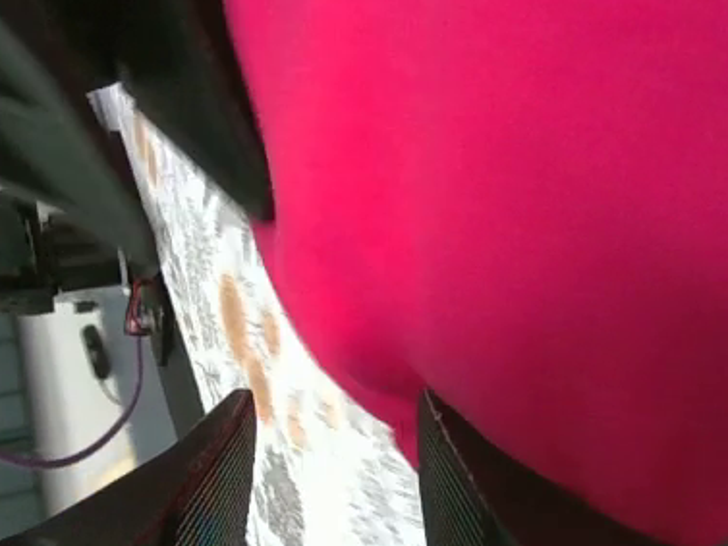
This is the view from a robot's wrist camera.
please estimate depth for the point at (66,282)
53.6 cm
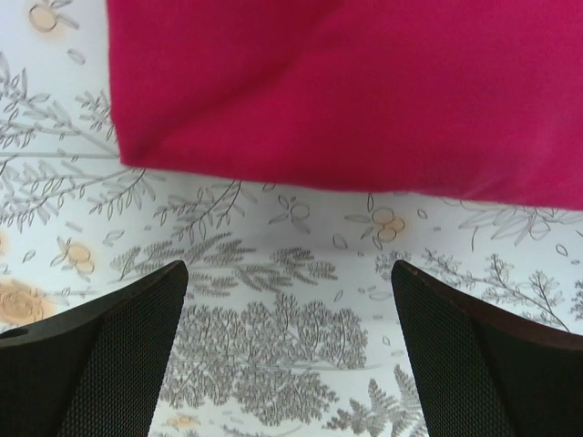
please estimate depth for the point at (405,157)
12.5 cm
